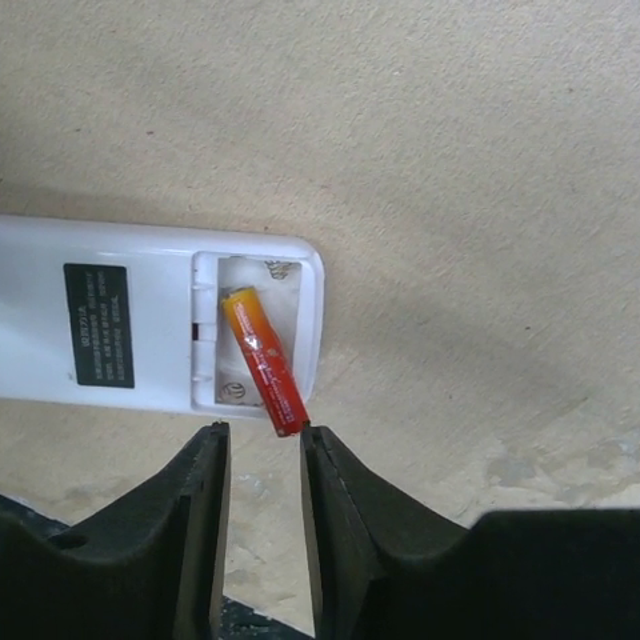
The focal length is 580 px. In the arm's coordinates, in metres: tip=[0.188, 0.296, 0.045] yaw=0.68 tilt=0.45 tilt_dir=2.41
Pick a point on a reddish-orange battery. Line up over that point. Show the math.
Reddish-orange battery: pixel (252, 330)
Going straight down, the gripper lands at: (269, 409)
Gap right in the image ≈ -0.005 m
Gap up in the image ≈ 0.021 m
Image right, in the arm's axes = (cos(yaw), sin(yaw)) = (cos(0.68), sin(0.68)) = (0.778, 0.629)
Image up, in the arm's axes = (-sin(yaw), cos(yaw)) = (-0.629, 0.778)
Move = gap right × image right + gap up × image up = -0.005 × (0.778, 0.629) + 0.021 × (-0.629, 0.778) = (-0.017, 0.013) m
Target = tip + move = (0.188, 0.296) + (-0.017, 0.013) = (0.171, 0.309) m
Length of the move = √((-0.017)² + 0.013²) = 0.021 m
Lined up before moving (within 0.02 m)? 0.021 ≥ 0.02, so no
